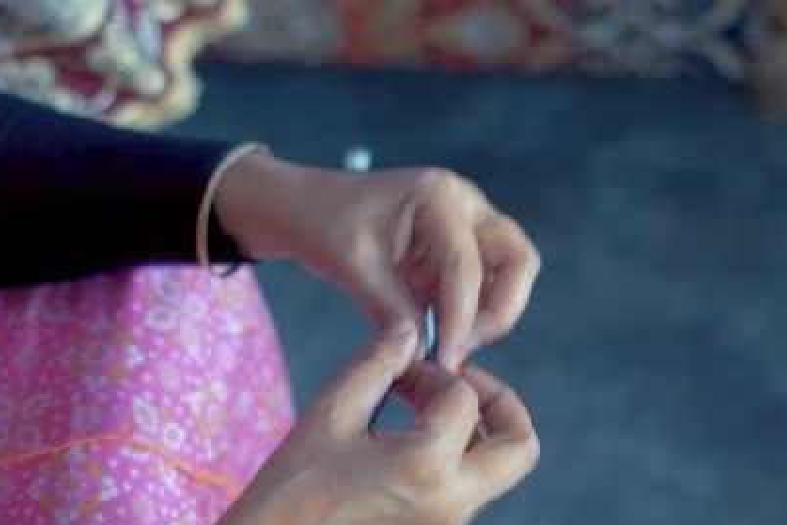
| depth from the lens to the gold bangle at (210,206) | 0.949 m |
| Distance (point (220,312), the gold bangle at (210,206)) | 0.081 m |
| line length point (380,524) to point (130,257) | 0.242 m |
